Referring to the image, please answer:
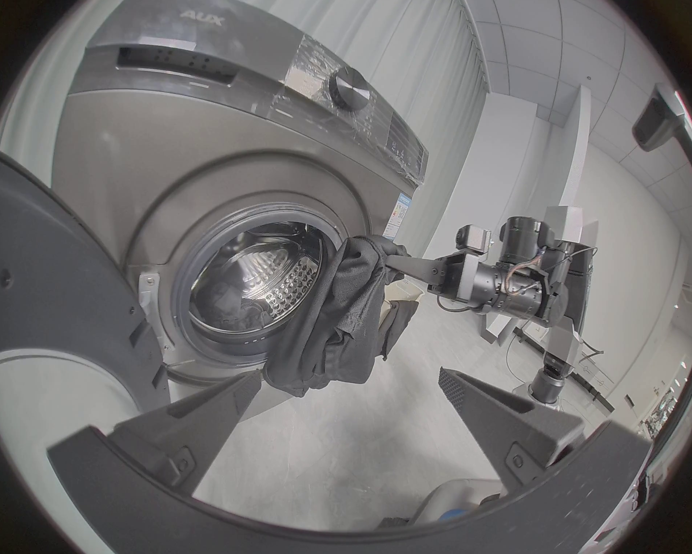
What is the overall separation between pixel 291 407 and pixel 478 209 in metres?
2.607

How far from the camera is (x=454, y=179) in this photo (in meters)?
1.963

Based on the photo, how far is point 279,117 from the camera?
157 mm

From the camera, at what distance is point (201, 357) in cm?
25.2

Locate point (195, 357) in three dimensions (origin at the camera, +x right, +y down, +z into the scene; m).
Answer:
(-0.245, 0.131, 0.244)

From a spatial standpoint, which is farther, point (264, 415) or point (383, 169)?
point (264, 415)

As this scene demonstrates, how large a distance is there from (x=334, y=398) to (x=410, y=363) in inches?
20.06

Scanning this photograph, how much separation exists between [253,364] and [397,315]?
0.549 meters

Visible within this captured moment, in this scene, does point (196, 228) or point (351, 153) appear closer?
point (196, 228)

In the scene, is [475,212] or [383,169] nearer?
[383,169]

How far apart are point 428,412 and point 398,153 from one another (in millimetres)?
966

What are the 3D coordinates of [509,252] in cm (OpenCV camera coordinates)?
(21.2, -3.1, 19.8)

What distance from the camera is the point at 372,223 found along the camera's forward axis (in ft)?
1.236

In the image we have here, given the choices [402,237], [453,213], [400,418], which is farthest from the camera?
[453,213]

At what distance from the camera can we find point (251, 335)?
1.305ft

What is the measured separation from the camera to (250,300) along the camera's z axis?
0.524 meters

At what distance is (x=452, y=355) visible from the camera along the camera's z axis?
45.86 inches

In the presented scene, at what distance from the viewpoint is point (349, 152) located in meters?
0.242

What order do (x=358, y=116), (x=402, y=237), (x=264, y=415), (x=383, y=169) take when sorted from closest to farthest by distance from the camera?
1. (x=358, y=116)
2. (x=383, y=169)
3. (x=264, y=415)
4. (x=402, y=237)

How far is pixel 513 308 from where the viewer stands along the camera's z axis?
0.184 meters

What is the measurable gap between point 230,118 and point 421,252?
2470 mm

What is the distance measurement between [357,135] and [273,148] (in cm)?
12.3

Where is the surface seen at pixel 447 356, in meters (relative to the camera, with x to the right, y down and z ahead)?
(0.690, 0.541, 1.133)
